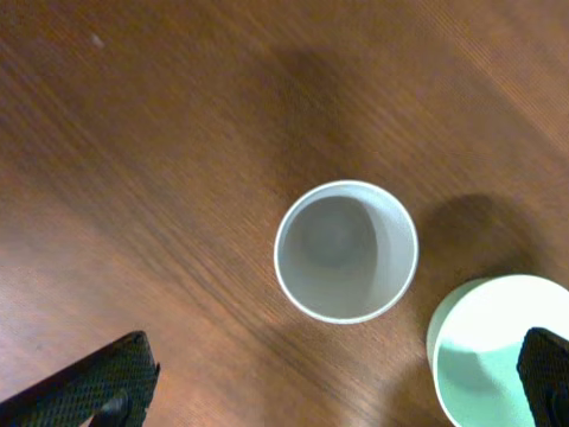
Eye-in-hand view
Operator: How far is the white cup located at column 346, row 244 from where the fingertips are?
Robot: 0.196 m
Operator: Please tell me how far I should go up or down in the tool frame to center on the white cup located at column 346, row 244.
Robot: 0.077 m down
